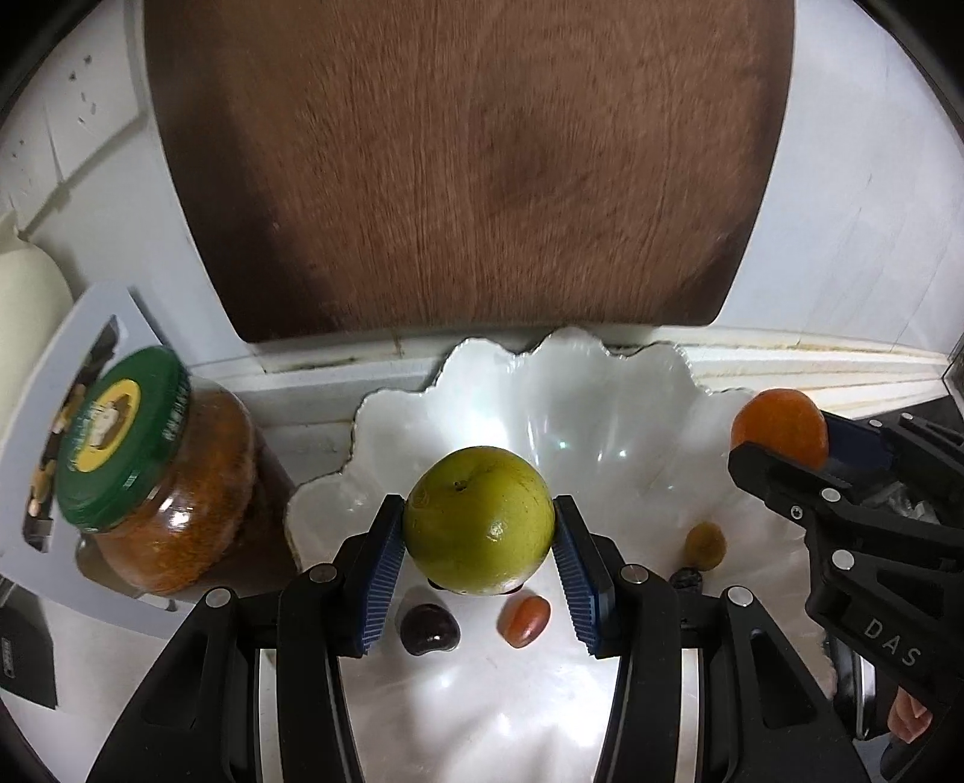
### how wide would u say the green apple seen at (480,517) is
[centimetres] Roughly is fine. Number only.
4

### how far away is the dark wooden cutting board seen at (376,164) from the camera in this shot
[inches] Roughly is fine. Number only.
4

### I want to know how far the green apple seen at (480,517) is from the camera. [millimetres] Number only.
95

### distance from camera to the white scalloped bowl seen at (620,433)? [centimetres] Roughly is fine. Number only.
22

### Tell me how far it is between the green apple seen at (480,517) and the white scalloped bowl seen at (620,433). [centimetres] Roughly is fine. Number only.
16

